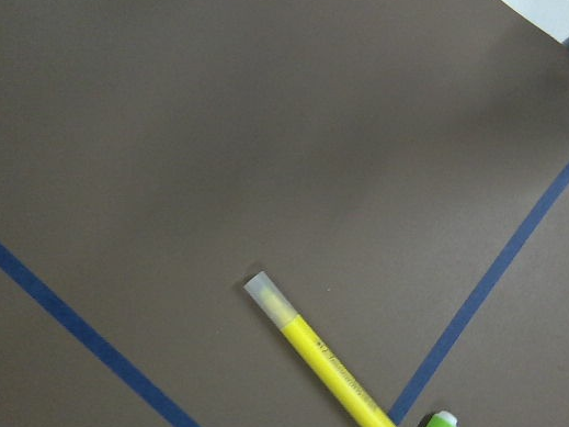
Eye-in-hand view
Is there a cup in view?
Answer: No, there isn't one.
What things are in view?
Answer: Yellow marker, green-tipped object, blue lines, white corner piece
From the camera, how far is the yellow highlighter located at <321, 359>?
Answer: 31 centimetres
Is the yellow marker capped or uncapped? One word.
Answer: Capped
